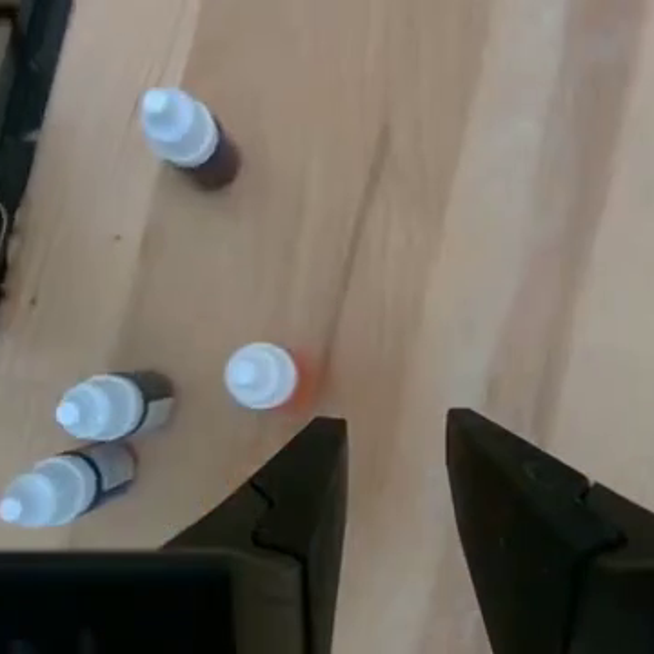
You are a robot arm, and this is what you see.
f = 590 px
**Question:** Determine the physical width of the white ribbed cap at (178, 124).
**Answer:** 2.4 centimeters

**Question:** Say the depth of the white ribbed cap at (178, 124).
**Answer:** 14.7 centimeters

